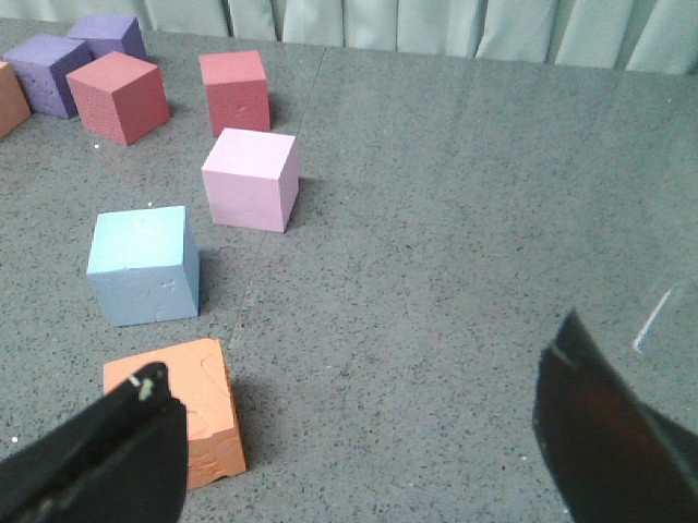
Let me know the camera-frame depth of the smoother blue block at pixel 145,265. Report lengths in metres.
~0.354 metres
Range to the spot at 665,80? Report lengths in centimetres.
~66.6 centimetres
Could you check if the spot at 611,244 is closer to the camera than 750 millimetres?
yes
